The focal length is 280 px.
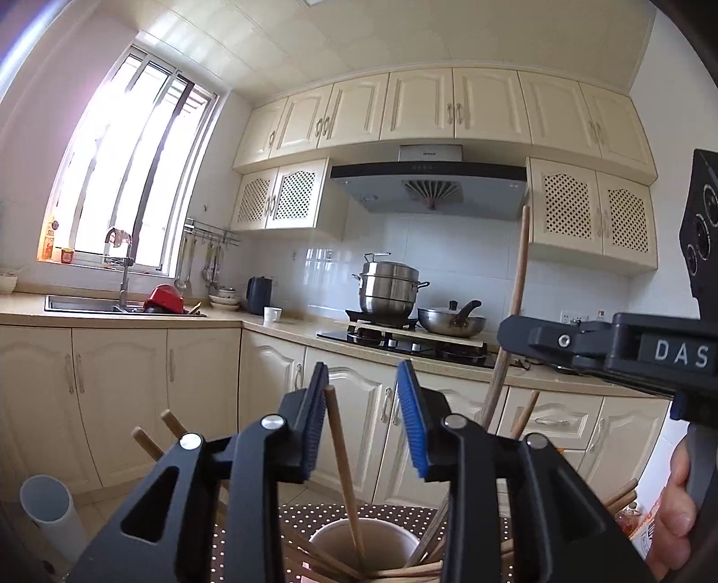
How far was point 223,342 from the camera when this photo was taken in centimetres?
120.9

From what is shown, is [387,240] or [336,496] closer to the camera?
[336,496]

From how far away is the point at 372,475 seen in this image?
100.8cm

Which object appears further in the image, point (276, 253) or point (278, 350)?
point (276, 253)

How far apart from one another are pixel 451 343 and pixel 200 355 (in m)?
1.101

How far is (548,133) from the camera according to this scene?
896 millimetres

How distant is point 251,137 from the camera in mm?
1645

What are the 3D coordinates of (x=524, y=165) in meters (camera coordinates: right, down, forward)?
(0.838, -0.692, 1.114)

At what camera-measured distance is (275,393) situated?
1.222m

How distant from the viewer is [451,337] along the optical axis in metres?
1.101

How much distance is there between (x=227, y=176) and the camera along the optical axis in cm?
167.4

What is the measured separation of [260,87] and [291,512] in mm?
2262

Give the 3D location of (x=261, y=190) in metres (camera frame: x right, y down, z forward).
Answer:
(-0.685, -0.752, 1.701)

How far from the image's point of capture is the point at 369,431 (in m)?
1.026

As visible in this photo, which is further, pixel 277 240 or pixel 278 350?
pixel 277 240

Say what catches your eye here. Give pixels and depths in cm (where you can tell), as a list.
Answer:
- white tube [50, 511]
- pink cup [328, 534]: 14.3 cm
- thin wooden chopstick [343, 462]

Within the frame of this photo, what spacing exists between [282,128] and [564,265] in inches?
76.03

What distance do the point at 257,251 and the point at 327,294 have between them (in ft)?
2.429
